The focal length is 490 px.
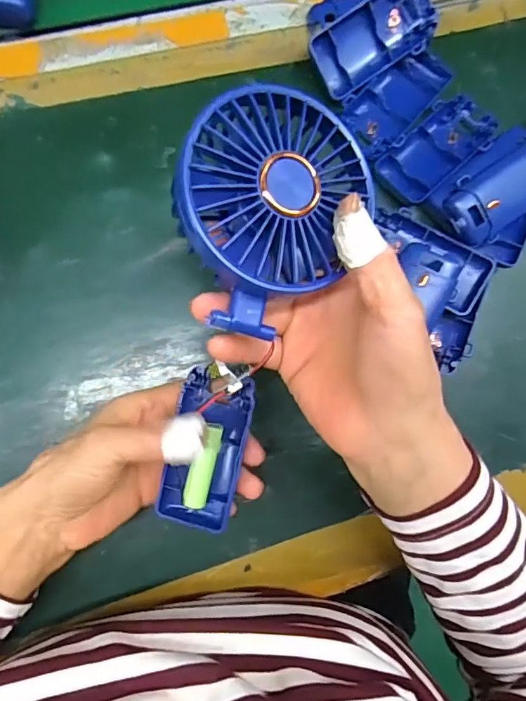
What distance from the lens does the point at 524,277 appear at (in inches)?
15.23

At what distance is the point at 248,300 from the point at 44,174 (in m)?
0.216

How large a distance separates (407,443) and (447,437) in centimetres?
2.2

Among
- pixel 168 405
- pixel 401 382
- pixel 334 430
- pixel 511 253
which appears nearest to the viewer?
pixel 401 382

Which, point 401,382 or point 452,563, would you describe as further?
point 452,563

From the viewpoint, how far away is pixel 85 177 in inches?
13.33

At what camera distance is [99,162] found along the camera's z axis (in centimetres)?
34.1

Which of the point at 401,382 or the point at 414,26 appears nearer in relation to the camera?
the point at 401,382

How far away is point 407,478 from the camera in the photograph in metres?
0.224

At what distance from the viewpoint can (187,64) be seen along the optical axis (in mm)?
348

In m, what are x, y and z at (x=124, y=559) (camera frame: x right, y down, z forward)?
(-0.092, 0.138, 0.324)

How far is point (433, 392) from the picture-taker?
21.0 cm

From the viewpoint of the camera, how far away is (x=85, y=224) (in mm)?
335

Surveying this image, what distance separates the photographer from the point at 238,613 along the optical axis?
0.274 m

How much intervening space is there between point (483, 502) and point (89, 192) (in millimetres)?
308

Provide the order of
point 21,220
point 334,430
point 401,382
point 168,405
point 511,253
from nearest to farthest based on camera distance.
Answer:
point 401,382
point 334,430
point 168,405
point 21,220
point 511,253

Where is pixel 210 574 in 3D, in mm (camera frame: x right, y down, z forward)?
(-36, 151, 330)

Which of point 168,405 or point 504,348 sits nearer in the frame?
point 168,405

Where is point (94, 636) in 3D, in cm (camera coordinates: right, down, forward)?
(-8.3, 14.1, 24.1)

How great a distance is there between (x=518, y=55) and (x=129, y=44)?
306 mm

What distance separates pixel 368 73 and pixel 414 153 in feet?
0.218

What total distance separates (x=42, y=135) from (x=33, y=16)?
90mm

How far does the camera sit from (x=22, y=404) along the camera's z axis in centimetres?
33.0
